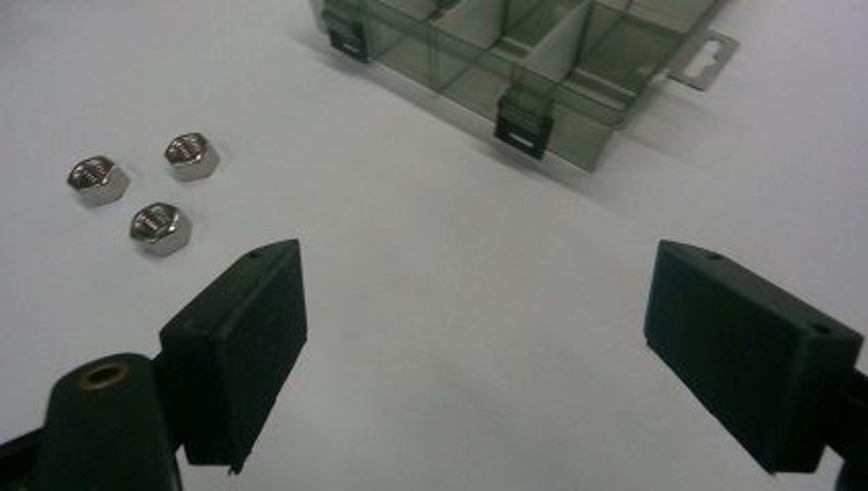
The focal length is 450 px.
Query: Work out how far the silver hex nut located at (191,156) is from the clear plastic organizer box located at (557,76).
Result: approx. 18.9cm
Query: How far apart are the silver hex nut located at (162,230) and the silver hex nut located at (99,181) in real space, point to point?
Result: approx. 4.8cm
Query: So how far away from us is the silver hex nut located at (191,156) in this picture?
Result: approx. 21.5cm
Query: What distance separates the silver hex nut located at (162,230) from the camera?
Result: approx. 19.2cm
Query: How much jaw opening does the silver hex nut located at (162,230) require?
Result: approx. 2.4cm
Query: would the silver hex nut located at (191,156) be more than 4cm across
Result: no
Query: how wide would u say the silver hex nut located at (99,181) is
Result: approx. 2.1cm
